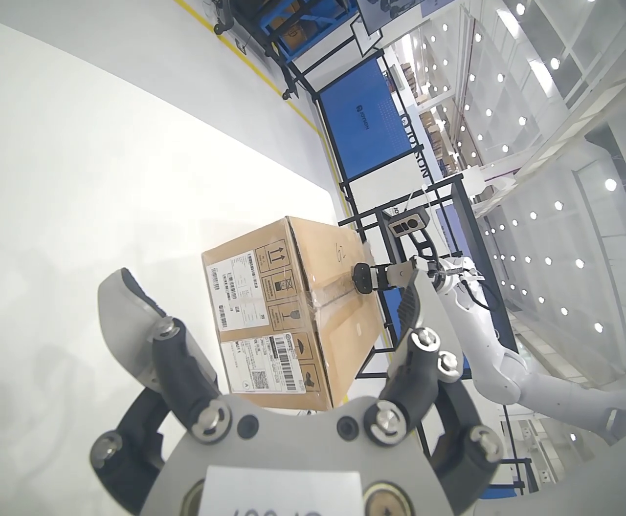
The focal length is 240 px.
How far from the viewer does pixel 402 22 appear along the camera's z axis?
2.65 meters

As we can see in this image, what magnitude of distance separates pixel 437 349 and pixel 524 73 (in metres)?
5.62

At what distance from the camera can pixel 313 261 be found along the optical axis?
0.31 metres

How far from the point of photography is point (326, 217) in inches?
34.15

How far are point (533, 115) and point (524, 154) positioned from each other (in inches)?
26.27

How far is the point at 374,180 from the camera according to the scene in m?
3.21

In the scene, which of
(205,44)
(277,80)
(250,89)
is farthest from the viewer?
(277,80)

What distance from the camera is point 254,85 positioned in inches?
82.73

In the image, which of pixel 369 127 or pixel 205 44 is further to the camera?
pixel 369 127

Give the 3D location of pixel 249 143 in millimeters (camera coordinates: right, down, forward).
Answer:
(-386, -915, 1790)

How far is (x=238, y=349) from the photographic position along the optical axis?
1.074 feet

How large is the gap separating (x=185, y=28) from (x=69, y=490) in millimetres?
2306

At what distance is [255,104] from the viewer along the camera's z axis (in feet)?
6.63

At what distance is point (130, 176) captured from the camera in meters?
0.30

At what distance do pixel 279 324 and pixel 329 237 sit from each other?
0.542ft

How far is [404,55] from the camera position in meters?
3.64

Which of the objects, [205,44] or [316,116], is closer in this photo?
[205,44]

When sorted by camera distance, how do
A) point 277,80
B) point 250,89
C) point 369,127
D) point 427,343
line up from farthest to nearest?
point 369,127, point 277,80, point 250,89, point 427,343

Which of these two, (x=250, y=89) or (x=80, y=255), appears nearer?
(x=80, y=255)

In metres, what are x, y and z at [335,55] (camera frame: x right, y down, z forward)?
(0.482, -2.756, 2.997)

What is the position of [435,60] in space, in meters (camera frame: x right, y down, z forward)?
(2.459, -3.622, 3.939)

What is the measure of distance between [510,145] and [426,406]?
6135 millimetres

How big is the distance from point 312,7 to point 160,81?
6.272 ft
